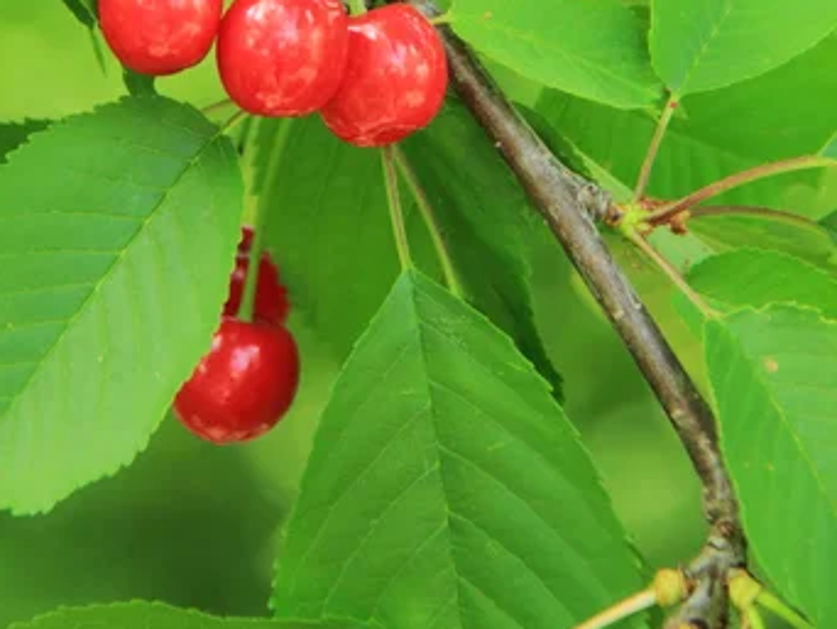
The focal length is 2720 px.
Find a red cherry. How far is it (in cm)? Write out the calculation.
Position in the image: (387, 77)
Edges: (360, 145), (414, 11)
Apparent span = √((414 − 360)² + (145 − 11)²) = 144 px
Physical span ≈ 2.1 cm
Depth = focal length × physical span / apparent span = 2720 × 2.1 / 144 = 39.7 cm
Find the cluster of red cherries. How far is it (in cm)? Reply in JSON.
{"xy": [272, 42], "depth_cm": 38.8}
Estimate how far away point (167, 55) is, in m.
0.39
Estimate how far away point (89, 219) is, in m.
0.39
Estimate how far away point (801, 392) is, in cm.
40.5
